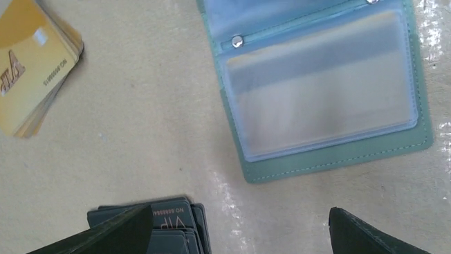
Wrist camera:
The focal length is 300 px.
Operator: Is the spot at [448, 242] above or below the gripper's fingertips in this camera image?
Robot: In the camera image, the spot at [448, 242] is below the gripper's fingertips.
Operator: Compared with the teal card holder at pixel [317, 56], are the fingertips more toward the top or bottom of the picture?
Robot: The fingertips are nearer the bottom of the picture than the teal card holder at pixel [317, 56].
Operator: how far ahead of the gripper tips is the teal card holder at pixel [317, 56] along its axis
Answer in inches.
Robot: Around 2.4 inches to go.
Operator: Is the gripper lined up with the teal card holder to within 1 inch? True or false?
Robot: false
